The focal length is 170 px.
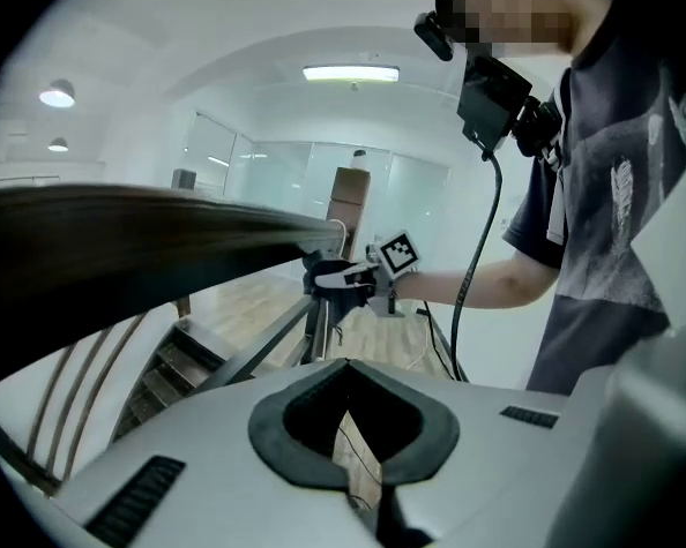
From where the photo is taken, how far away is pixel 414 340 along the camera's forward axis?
1790 millimetres

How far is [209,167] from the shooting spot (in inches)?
80.59

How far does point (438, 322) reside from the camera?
2.152m

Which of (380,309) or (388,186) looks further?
(388,186)

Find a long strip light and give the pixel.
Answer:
(351,72)

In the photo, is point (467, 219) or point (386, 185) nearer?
point (467, 219)

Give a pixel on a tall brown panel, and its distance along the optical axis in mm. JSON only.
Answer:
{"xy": [349, 195], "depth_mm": 698}

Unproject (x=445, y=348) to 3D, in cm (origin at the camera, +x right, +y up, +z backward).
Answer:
(115.9, -85.6, -171.2)

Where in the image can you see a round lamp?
[56,95]

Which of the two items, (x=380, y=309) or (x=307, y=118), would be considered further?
(x=307, y=118)

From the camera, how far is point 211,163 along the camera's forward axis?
2.050 metres

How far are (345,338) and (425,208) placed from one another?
2.039 meters

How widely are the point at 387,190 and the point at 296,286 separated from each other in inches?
78.75

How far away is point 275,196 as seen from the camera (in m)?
2.712

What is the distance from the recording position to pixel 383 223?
2.423m

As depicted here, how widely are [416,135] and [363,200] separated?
2368mm

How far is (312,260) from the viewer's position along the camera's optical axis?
0.320 metres

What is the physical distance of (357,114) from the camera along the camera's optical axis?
209.2 cm

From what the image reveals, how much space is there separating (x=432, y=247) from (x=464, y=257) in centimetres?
59.3

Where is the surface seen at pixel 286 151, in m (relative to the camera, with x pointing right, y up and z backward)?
(-0.936, 2.033, -2.490)
